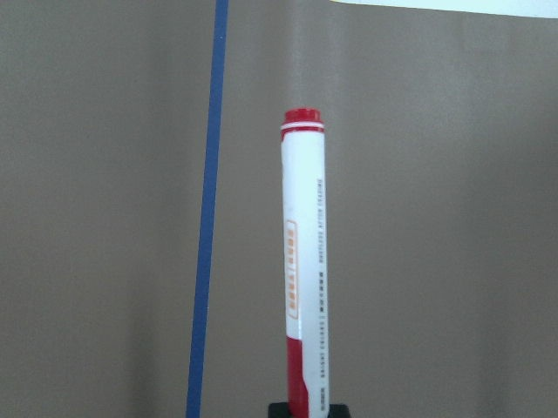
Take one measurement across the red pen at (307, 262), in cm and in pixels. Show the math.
True size ≈ 1.5 cm
Endpoints: (284, 263), (327, 262)
Apparent size = sqrt((327 - 284)^2 + (263 - 262)^2) = 43 px
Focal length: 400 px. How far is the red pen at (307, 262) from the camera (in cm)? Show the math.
Distance from the camera = focal length * true size / apparent size = 400 * 1.5 / 43 = 14.0 cm
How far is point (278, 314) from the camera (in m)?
0.32
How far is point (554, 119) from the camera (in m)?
0.36
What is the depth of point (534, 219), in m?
0.34
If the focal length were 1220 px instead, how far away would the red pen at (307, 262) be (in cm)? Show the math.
Distance from the camera = focal length * true size / apparent size = 1220 * 1.5 / 43 = 42.6 cm
